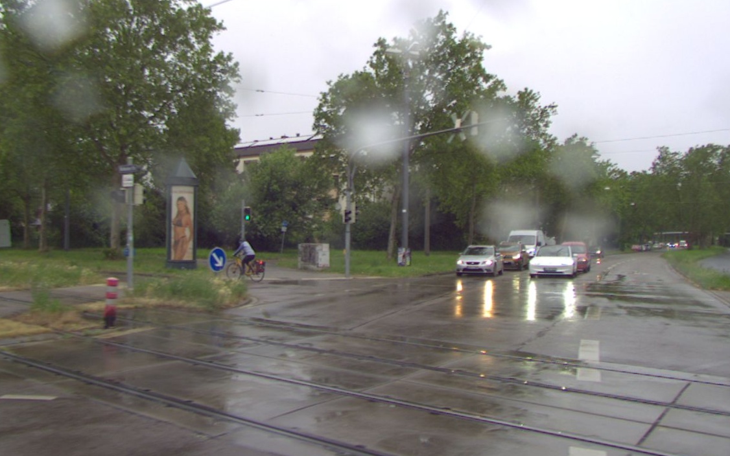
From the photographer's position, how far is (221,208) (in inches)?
2104

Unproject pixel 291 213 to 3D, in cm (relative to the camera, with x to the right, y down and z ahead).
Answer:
(-625, -119, 5384)

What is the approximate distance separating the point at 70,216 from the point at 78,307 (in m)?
54.4

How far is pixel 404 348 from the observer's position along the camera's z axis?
8900 millimetres

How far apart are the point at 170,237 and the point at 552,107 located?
4604 cm

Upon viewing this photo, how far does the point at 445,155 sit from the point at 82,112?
20.7 metres

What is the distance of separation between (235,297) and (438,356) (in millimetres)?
6955

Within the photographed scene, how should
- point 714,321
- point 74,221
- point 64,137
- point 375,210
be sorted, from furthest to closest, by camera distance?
point 375,210
point 74,221
point 64,137
point 714,321

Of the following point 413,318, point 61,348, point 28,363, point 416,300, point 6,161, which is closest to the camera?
point 28,363

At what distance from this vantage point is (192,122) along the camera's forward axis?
3411cm

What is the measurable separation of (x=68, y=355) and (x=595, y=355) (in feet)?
22.1

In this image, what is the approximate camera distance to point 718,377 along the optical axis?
765 centimetres

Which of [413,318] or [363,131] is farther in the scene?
[363,131]

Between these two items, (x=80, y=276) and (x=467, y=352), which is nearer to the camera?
(x=467, y=352)

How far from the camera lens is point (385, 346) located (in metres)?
9.01

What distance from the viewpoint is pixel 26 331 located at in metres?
9.26

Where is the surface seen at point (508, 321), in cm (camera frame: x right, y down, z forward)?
(250, 160, 1169)

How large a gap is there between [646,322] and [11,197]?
220 feet

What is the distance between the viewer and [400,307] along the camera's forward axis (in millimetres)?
13433

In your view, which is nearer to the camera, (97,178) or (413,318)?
(413,318)

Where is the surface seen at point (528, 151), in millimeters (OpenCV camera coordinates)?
(11548, -5242, 48242)

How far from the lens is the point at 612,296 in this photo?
57.7ft

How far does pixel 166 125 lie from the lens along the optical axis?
3795 centimetres
